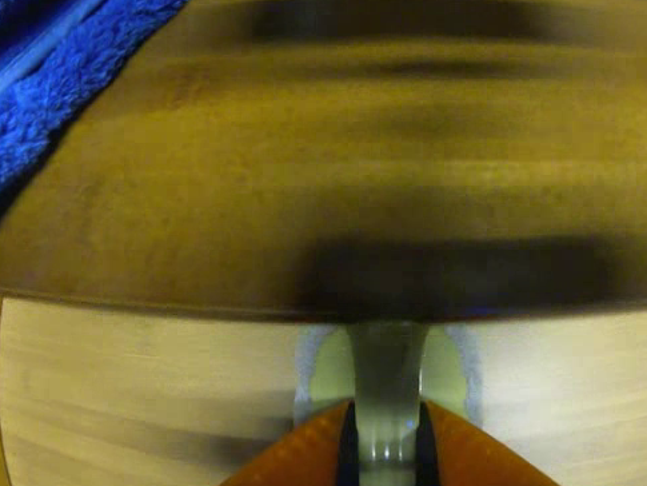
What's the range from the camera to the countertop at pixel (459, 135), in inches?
3 in
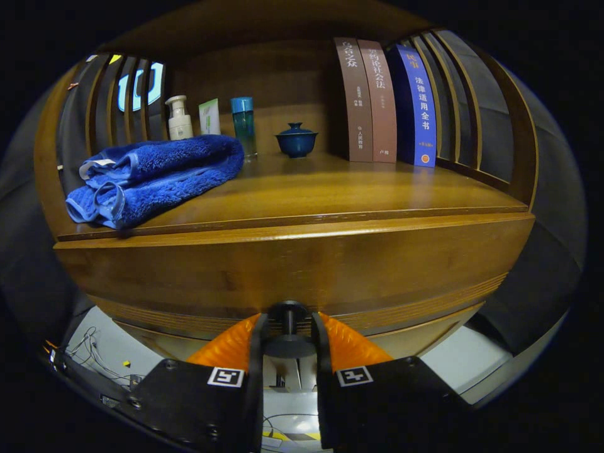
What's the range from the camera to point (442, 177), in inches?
8 in
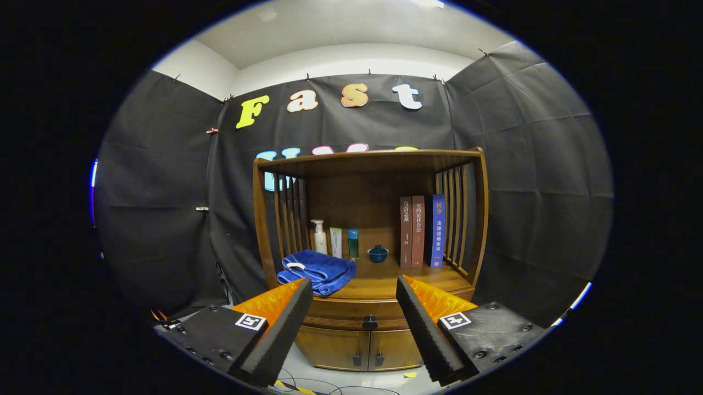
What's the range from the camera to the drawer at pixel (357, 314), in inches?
14 in
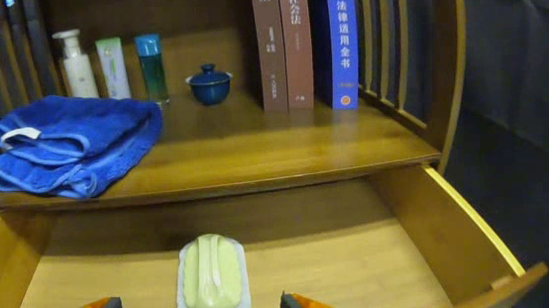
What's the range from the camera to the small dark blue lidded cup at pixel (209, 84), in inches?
18 in
